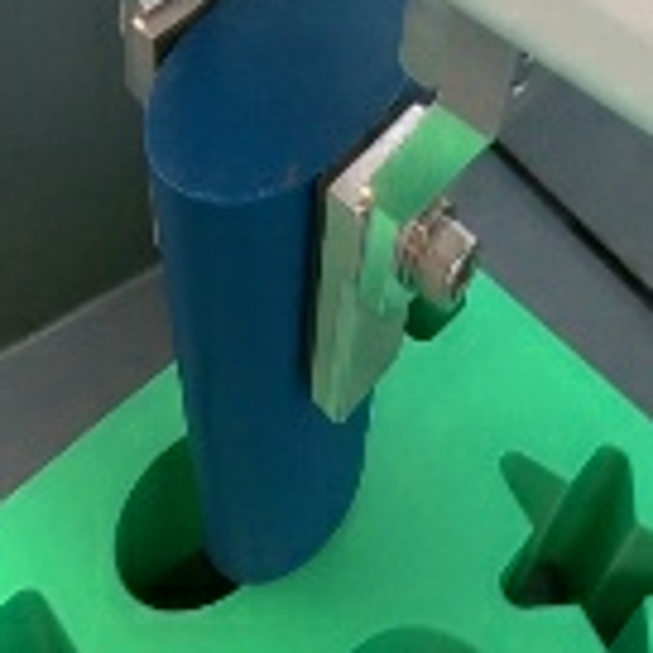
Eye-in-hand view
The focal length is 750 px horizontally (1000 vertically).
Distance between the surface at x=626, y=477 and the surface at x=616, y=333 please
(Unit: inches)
4.4 in

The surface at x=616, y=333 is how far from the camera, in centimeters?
32.8 cm

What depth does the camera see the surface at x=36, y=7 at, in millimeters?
247 mm

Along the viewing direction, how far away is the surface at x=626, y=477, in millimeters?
226 mm

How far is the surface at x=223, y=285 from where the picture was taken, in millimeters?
122 mm

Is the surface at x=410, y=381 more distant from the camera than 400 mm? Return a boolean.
false

